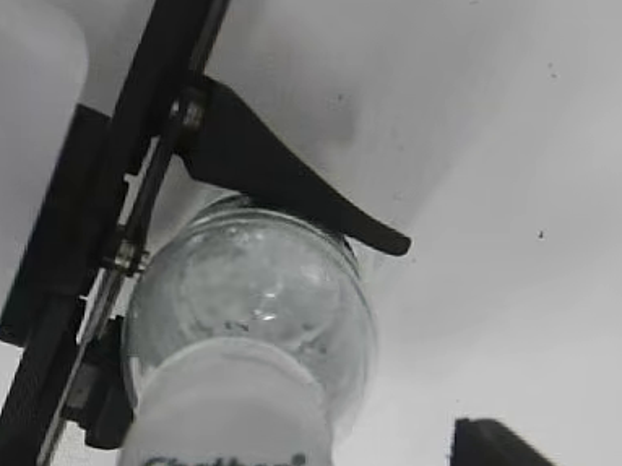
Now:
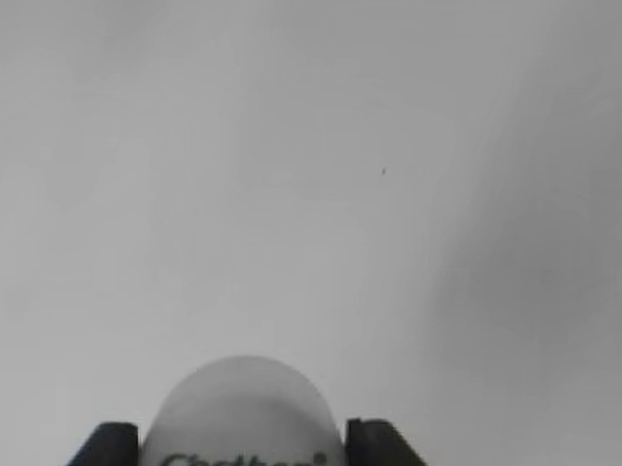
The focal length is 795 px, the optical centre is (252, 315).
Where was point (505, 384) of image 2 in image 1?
out of view
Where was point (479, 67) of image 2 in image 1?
out of view
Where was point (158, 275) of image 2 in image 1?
out of view
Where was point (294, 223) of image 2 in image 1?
out of view
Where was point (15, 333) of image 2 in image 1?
out of view
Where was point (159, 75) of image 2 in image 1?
out of view
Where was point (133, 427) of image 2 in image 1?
on the gripper
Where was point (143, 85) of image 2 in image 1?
out of view
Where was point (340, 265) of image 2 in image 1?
out of view
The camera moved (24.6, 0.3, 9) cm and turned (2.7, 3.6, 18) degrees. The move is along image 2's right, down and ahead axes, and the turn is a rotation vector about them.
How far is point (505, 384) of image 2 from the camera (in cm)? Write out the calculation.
Match in image 1: out of view, so can't triangulate
Depth ≈ 20.8 cm
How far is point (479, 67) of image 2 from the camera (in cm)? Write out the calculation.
Match in image 1: out of view, so can't triangulate
Depth ≈ 19.5 cm
